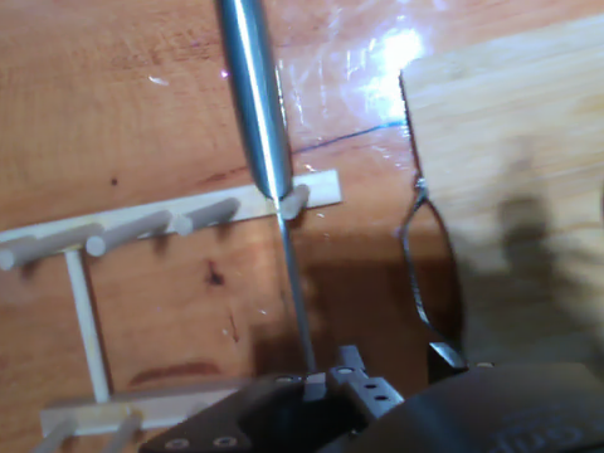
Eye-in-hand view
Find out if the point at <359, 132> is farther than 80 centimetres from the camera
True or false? false
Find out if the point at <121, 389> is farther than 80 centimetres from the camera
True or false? false
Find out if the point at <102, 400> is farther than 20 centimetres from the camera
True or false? true
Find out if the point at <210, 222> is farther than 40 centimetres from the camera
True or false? false
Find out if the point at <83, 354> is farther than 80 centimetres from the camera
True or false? false
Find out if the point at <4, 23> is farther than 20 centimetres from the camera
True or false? true
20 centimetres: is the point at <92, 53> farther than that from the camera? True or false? true
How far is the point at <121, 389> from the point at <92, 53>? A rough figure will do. 21 centimetres
